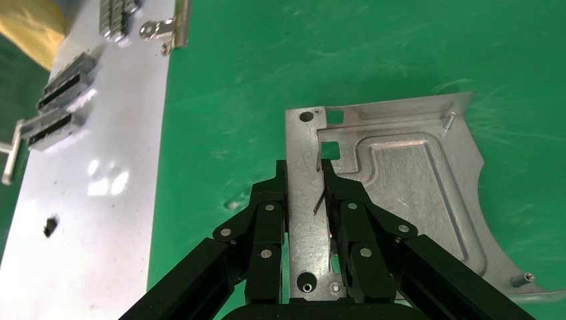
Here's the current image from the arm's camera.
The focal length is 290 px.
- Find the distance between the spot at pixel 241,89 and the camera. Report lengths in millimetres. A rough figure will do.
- The spot at pixel 241,89 is at a depth of 255 mm.
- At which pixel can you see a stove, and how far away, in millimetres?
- The camera can't see the stove from here.
